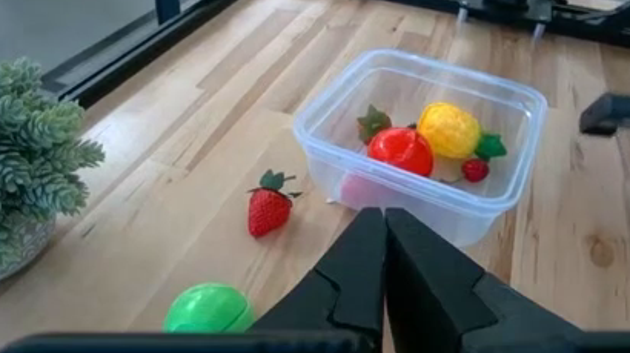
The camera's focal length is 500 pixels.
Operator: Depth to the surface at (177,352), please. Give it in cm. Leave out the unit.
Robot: 3.6
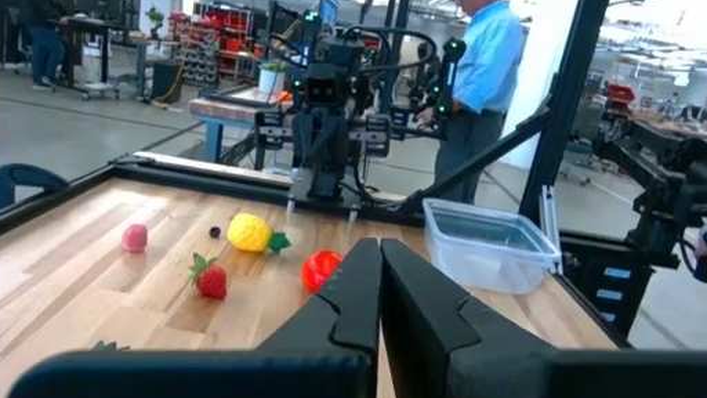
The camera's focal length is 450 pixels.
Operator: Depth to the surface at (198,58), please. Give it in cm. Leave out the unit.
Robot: 470.2
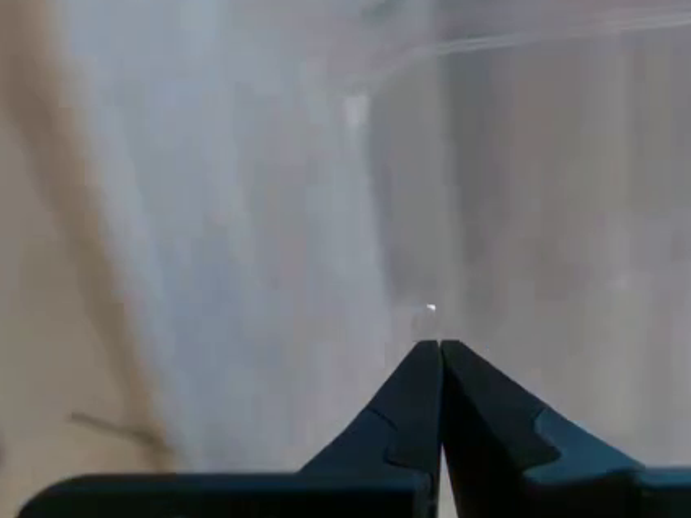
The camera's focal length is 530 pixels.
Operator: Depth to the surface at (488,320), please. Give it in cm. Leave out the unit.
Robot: 13.4
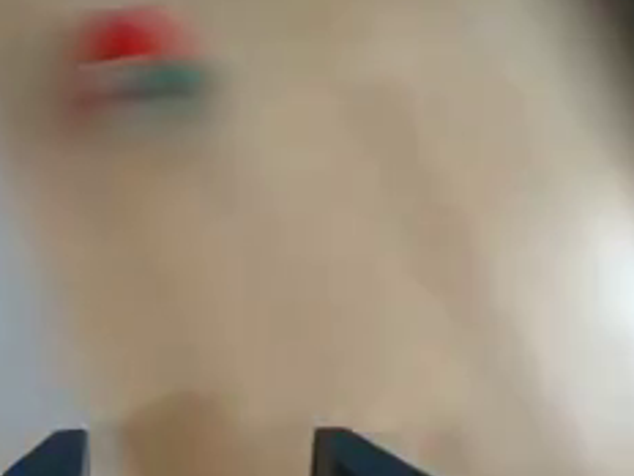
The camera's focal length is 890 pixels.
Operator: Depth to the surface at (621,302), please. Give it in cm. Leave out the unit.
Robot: 35.8
